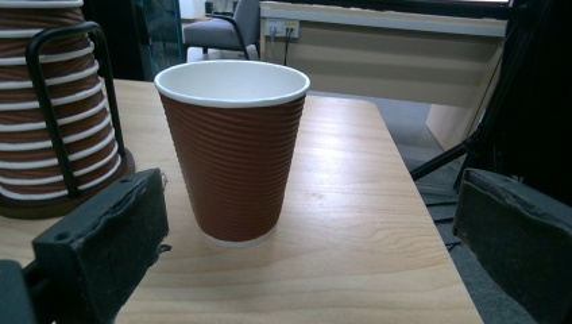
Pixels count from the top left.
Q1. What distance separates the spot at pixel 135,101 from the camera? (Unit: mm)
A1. The spot at pixel 135,101 sits about 428 millimeters away.

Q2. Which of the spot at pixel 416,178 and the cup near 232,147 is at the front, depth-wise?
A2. I'd say the cup near 232,147.

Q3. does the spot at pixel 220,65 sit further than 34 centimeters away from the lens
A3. no

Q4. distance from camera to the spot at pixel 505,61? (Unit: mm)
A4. Looks like 1183 millimeters.

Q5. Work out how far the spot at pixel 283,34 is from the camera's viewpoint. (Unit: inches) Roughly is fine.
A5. 59 inches from the camera.

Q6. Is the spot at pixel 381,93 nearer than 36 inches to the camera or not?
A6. no

